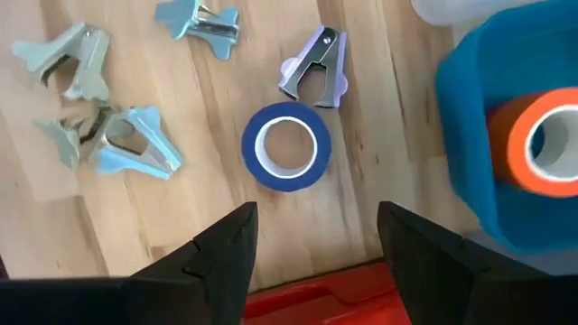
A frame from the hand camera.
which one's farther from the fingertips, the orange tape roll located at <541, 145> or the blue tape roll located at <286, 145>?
the orange tape roll
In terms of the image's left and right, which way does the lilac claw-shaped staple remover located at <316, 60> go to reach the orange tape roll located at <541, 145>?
right
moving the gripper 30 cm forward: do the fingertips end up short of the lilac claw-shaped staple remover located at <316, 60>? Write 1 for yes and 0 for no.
0
